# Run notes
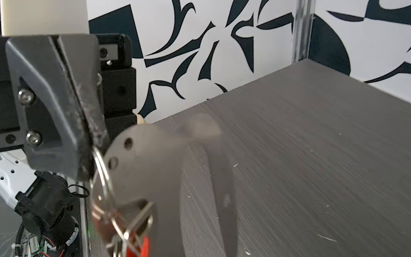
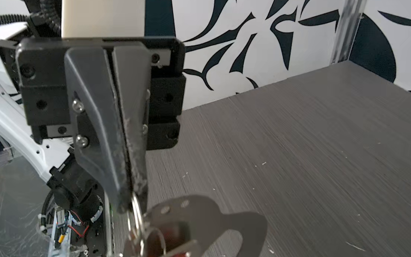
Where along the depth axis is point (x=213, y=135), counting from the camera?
It's 64.8 cm away.

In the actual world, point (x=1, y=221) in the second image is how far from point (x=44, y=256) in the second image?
My estimate is 16.7 cm.

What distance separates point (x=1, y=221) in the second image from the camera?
Somewhere near 46.1 cm.

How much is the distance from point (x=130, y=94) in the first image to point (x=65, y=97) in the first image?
I get 7.8 cm.

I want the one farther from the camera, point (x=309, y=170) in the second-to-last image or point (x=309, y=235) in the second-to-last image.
That would be point (x=309, y=170) in the second-to-last image.

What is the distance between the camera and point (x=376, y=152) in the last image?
Depth: 59.4 cm.

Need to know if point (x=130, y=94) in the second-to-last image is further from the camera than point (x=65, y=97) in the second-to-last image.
yes

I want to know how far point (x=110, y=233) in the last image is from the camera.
Roughly 44.8 cm.

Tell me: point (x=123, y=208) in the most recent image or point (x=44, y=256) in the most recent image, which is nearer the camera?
Point (x=123, y=208) in the most recent image, by the look of it.

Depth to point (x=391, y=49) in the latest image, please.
77.5 cm.

